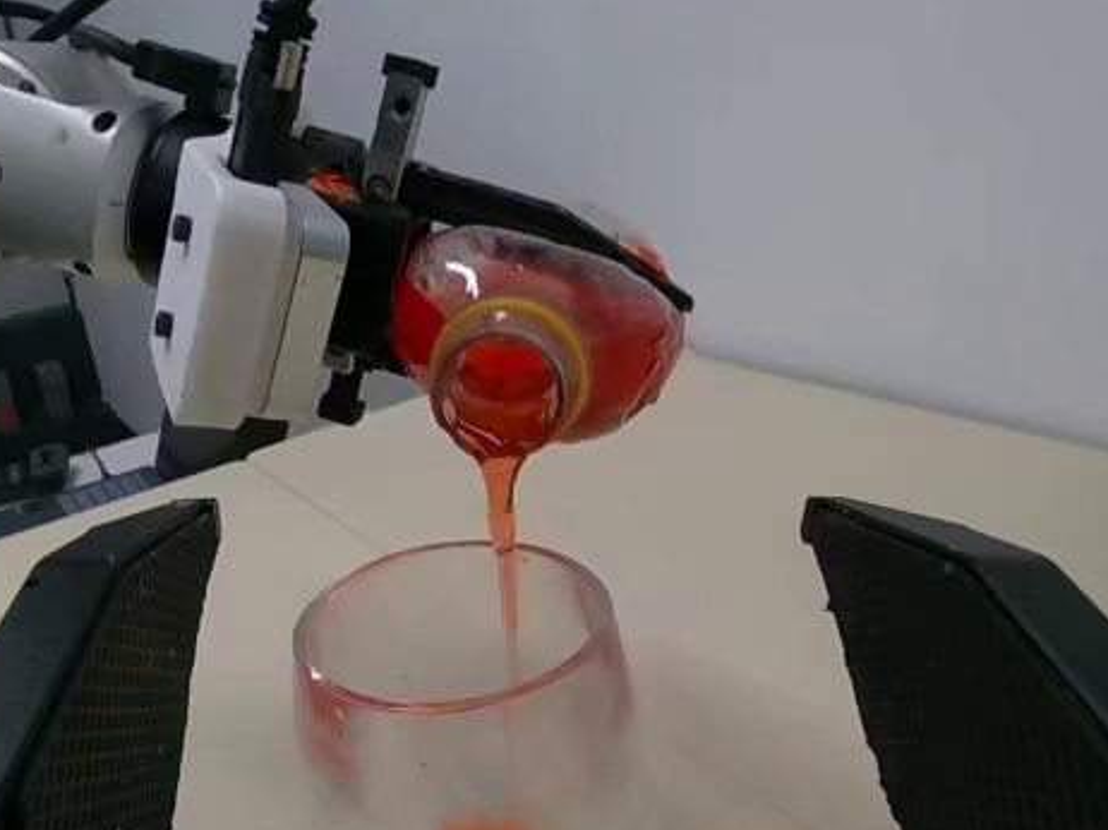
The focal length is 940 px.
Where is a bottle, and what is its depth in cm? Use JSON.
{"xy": [536, 341], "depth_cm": 18.8}
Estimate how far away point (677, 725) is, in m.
0.402
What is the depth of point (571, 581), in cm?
22.4
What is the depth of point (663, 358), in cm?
21.2
